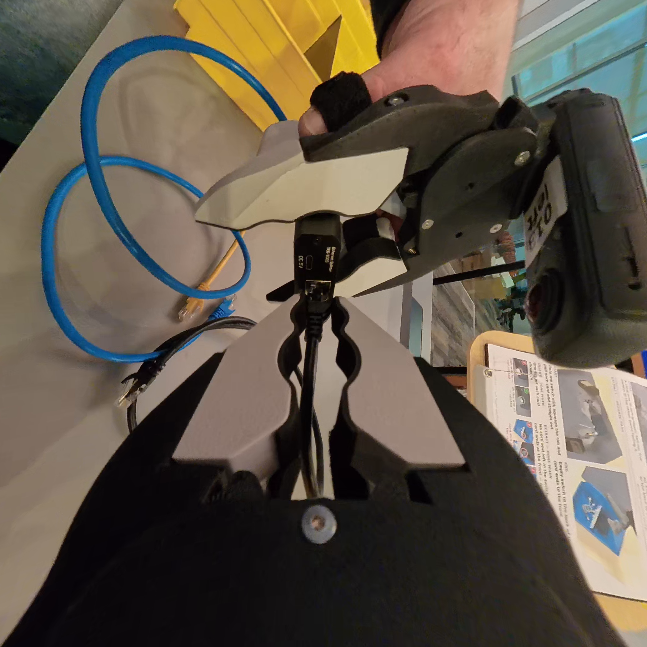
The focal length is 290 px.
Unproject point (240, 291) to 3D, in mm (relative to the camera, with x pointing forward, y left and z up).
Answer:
(310, 91, 34)

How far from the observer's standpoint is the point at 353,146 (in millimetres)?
107

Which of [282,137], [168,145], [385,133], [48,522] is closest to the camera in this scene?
[385,133]

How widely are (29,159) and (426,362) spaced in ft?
0.911

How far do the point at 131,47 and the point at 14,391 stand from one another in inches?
8.49

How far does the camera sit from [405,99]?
0.348 feet

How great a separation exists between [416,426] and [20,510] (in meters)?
0.243

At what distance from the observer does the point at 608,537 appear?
14.38 inches

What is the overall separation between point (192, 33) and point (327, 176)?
0.297 meters

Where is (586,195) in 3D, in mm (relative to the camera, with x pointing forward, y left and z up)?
(102, -91, 44)

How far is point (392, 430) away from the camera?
0.231ft

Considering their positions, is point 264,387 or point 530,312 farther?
point 530,312

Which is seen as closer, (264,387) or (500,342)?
(264,387)

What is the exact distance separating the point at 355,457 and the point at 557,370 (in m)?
0.501

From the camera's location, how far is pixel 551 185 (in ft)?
0.388

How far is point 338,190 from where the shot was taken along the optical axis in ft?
0.396

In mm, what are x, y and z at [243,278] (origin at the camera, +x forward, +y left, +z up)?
(282, 79, 44)

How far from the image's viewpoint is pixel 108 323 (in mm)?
213

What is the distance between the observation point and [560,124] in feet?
0.390

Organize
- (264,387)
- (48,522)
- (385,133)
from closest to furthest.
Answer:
(264,387) < (385,133) < (48,522)

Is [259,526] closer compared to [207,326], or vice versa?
[259,526]

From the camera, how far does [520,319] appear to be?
4951mm

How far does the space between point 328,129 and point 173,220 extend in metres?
0.200
